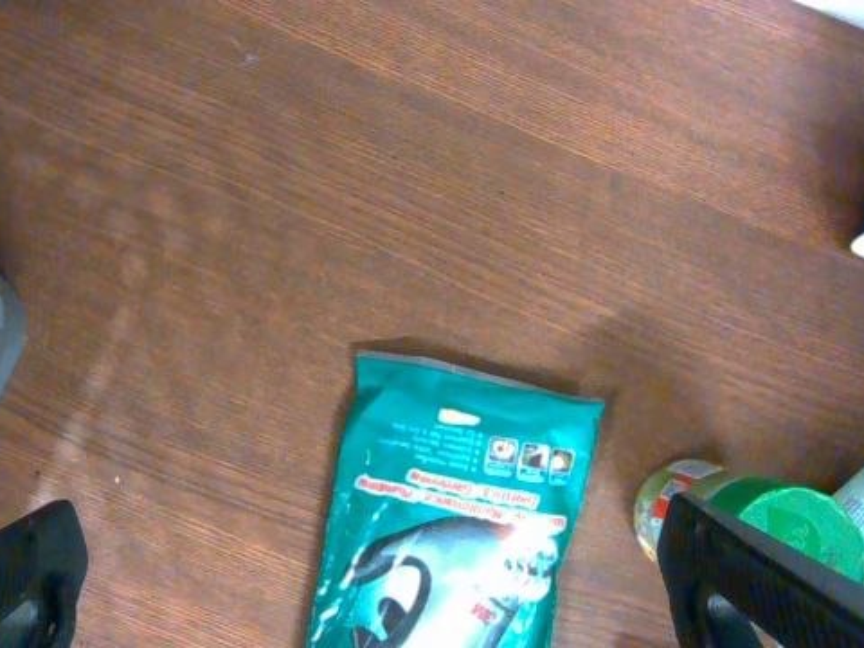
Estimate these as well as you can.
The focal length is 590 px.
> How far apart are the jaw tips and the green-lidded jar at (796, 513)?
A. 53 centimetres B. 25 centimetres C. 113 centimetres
B
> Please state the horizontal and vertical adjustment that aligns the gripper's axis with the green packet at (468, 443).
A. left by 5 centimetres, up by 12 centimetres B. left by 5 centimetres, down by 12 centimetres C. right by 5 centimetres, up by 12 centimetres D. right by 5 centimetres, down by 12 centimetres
D
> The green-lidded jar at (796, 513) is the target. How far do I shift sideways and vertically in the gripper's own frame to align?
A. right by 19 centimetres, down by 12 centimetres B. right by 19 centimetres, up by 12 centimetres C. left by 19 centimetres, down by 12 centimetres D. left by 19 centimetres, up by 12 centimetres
A
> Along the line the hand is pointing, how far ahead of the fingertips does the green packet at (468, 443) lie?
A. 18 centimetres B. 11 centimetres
A
